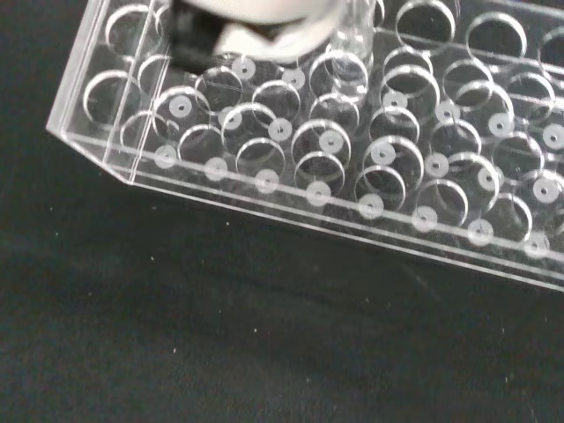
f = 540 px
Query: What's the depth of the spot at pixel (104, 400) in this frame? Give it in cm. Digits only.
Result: 22.7
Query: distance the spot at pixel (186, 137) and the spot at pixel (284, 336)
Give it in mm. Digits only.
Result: 99
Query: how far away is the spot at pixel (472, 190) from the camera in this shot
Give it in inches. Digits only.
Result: 9.5
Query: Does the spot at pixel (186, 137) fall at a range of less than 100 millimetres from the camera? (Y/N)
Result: N
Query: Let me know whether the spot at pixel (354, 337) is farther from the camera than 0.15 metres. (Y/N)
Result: Y
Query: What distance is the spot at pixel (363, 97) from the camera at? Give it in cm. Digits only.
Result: 24.8
